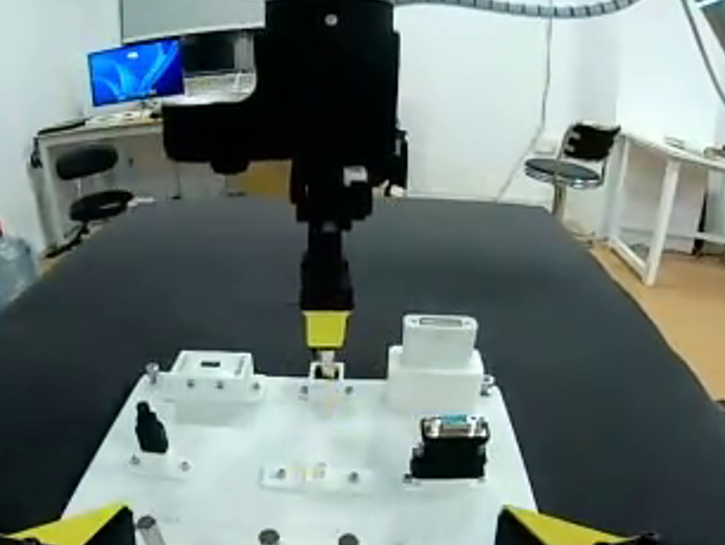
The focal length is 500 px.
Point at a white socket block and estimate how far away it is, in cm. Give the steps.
Location: (439, 342)
Opposite edges: (403, 342), (475, 342)
Apparent size = 475 - 403 = 72 px
Actual size ~ 4.4 cm
Distance = focal length * actual size / apparent size = 500 * 4.4 / 72 = 30.6 cm
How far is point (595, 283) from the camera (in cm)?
49.8
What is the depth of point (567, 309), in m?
0.441
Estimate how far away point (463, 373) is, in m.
0.299
